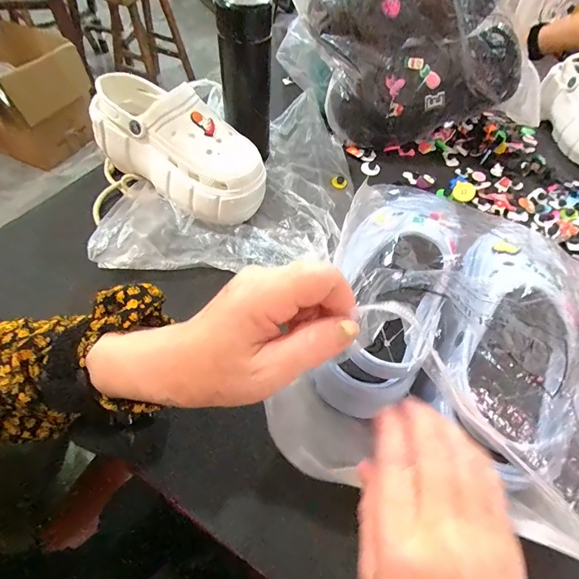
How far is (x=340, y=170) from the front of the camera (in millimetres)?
538

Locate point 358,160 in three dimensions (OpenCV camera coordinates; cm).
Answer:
(10.8, -20.0, 55.3)

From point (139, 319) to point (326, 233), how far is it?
0.922 feet

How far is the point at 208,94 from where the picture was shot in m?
0.614

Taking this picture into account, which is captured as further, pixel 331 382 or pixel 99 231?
pixel 99 231

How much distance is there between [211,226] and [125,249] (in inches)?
4.03

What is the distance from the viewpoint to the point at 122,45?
75.36 inches

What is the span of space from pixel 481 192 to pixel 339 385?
399mm

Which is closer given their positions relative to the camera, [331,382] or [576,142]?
[331,382]

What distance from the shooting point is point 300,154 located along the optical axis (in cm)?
54.0

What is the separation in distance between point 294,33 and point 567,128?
476 millimetres

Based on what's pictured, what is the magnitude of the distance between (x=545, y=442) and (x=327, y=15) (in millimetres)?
552

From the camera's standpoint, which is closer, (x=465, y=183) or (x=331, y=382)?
(x=331, y=382)

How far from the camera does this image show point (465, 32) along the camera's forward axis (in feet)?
1.522

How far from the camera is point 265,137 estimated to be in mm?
529

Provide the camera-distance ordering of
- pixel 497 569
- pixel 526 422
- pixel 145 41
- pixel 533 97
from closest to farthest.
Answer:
1. pixel 497 569
2. pixel 526 422
3. pixel 533 97
4. pixel 145 41

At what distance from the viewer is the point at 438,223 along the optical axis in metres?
0.361

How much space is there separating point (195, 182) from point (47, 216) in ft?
0.763

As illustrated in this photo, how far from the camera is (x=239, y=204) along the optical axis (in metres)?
0.431

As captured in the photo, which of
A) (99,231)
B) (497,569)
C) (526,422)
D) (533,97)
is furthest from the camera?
(533,97)

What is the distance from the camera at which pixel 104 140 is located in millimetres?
459

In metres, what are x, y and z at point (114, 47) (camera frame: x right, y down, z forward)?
(-0.939, -1.300, 1.912)

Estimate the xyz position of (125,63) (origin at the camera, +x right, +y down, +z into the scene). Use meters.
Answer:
(-0.923, -1.275, 2.005)
